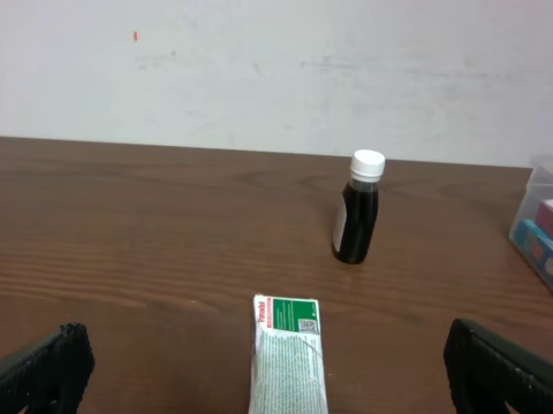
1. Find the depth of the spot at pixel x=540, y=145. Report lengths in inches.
The spot at pixel x=540, y=145 lies at roughly 24.3 in from the camera.
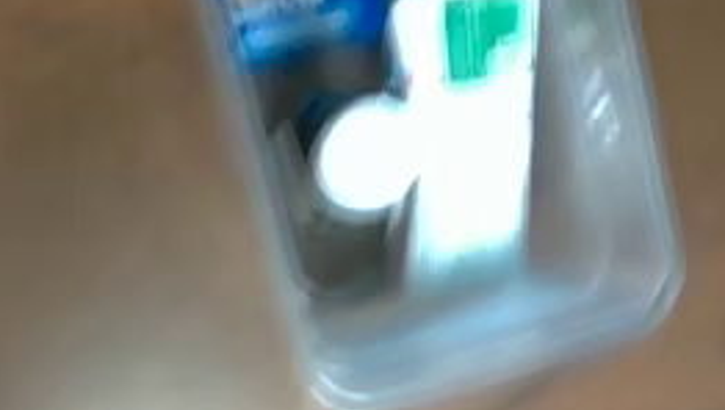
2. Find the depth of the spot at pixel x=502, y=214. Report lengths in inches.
The spot at pixel x=502, y=214 lies at roughly 14.5 in from the camera.
